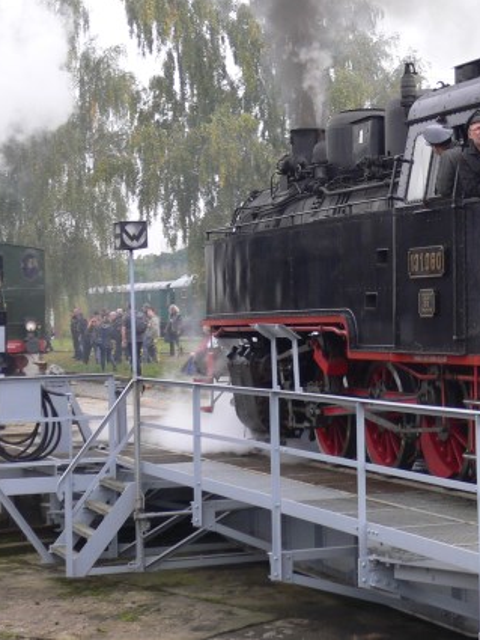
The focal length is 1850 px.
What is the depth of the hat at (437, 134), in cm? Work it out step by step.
Edge pixels: (421, 134), (453, 134)
Real size ≈ 27.3 cm
Apparent size = 453 - 421 = 32 px
Distance from the camera = focal length · real size / apparent size = 1850 · 27.3 / 32 = 1578.3 cm
